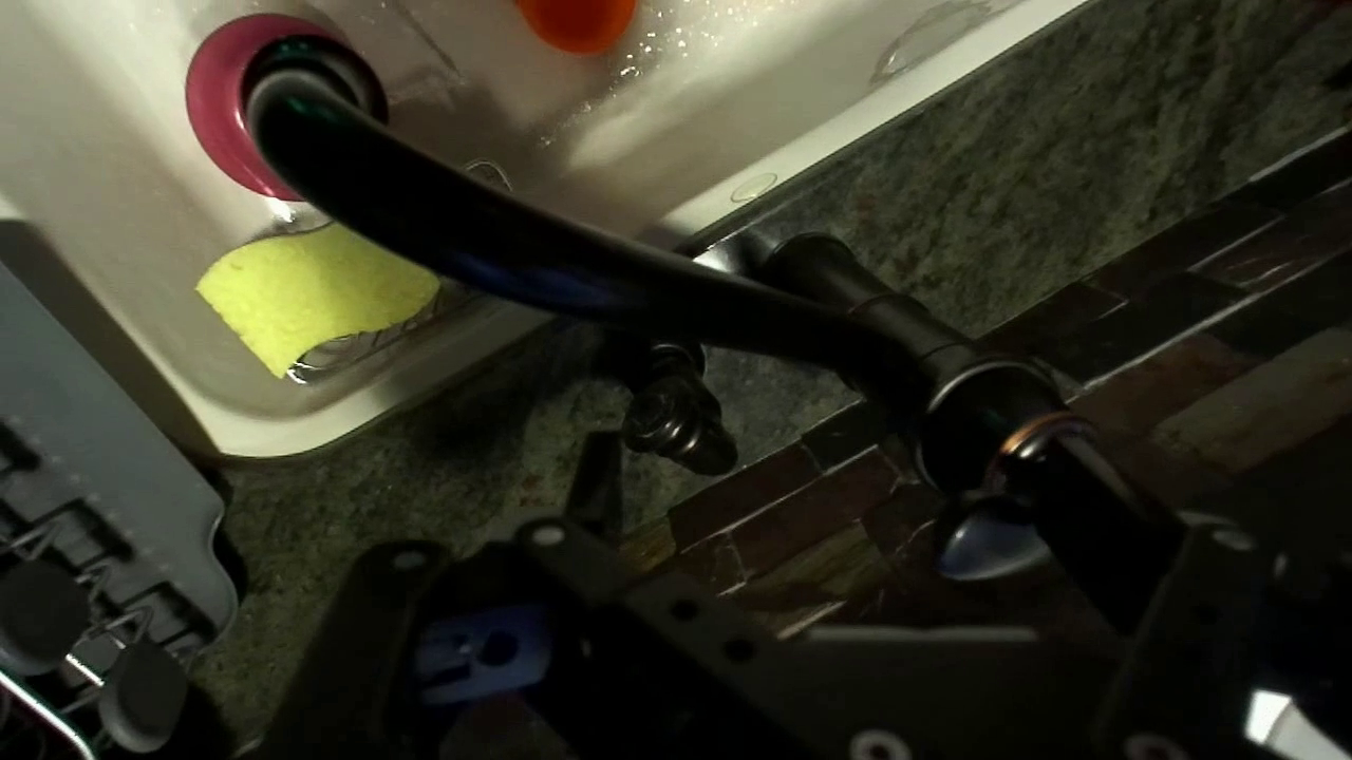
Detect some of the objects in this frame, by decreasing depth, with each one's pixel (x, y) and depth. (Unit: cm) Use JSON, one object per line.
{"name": "white sink", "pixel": [702, 108], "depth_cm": 60.6}
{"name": "gray dish rack", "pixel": [335, 356], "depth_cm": 48.1}
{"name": "yellow sponge", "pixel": [285, 297], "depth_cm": 45.3}
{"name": "gray dish rack", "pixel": [113, 581], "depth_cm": 41.6}
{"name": "black faucet", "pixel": [977, 422], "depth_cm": 25.1}

